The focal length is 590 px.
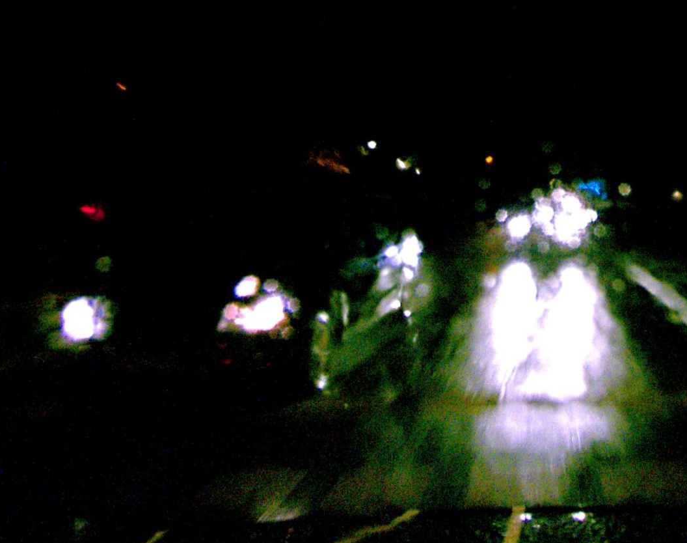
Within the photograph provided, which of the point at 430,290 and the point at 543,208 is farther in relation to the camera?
the point at 543,208

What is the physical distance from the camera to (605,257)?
1282 centimetres

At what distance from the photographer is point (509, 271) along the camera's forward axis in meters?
13.0

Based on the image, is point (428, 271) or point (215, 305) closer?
point (215, 305)

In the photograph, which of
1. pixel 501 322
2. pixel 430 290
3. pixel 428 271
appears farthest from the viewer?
pixel 428 271

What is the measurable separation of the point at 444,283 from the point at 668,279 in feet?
14.9

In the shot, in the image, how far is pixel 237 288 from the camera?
4692 millimetres

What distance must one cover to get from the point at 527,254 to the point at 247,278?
11.2 metres

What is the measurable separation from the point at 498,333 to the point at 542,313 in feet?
3.47

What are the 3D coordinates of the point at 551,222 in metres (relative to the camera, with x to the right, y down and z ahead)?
(5.85, -1.35, 16.42)

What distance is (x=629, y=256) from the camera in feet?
38.6

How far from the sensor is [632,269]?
1109 centimetres

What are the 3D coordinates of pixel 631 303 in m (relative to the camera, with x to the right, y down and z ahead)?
(3.97, 0.52, 7.78)

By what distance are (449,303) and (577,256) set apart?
5285 millimetres

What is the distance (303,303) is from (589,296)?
5.49 meters

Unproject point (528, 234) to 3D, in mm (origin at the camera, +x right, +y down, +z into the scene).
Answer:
(5205, -1013, 16646)

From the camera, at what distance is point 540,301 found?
27.8 feet

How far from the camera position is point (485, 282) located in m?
11.5

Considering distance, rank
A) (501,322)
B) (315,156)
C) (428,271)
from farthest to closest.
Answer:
(315,156) → (428,271) → (501,322)

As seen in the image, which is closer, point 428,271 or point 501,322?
point 501,322

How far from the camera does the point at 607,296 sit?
27.8ft

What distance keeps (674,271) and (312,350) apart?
7285 mm

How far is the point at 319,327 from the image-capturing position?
17.6ft
